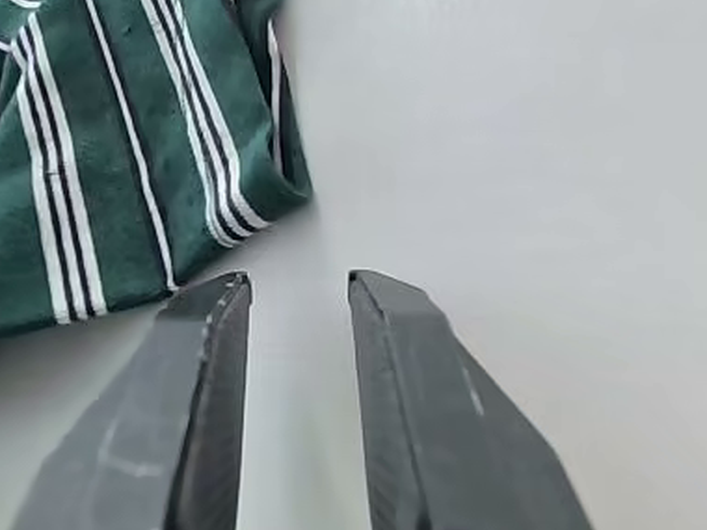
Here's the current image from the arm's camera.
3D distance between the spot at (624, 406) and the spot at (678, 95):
6 cm.
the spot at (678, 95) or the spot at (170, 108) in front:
The spot at (678, 95).
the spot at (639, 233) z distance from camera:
11 cm.
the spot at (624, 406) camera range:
10 cm.
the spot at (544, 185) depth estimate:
12 cm.
